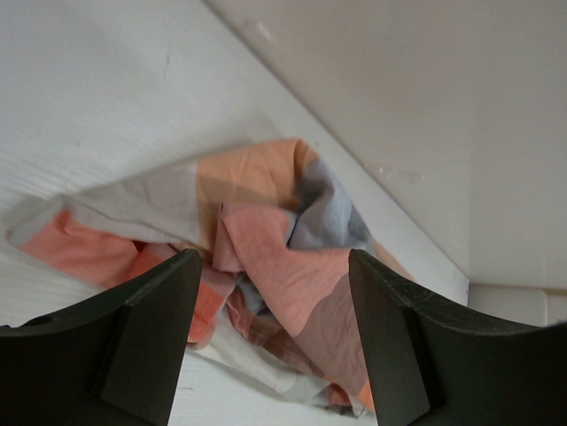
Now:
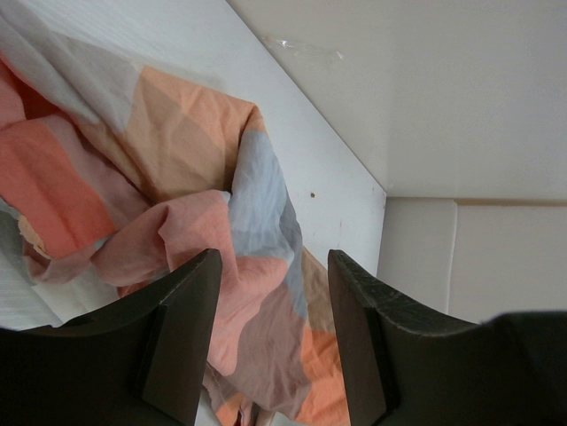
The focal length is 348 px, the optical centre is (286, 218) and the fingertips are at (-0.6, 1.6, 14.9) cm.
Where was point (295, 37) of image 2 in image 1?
[389, 166]
